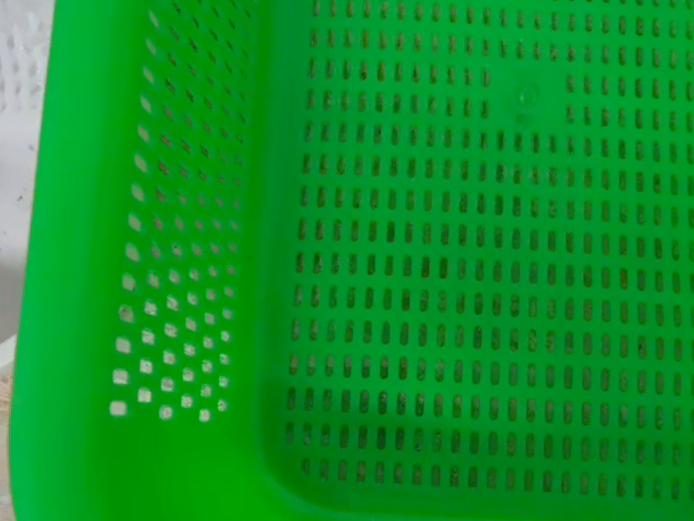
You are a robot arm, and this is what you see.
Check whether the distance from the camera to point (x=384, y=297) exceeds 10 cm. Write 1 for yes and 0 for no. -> 1
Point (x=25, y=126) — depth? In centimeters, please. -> The depth is 26.5 cm.
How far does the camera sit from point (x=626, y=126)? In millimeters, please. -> 256 mm from the camera.
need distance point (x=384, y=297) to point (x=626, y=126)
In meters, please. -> That's roughly 0.111 m.
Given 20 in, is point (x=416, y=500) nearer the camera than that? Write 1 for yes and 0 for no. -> 1
